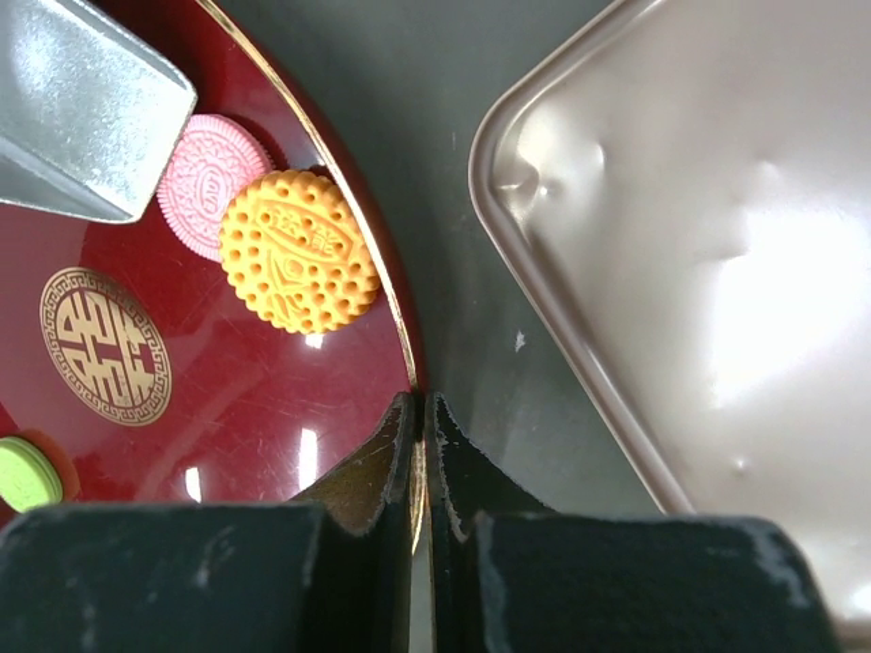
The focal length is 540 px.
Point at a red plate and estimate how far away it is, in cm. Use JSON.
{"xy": [204, 404], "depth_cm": 20.6}
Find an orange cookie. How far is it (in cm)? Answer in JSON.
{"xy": [294, 255], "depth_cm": 15.1}
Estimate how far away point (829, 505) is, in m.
0.140
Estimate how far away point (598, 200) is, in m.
0.133
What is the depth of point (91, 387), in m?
0.226
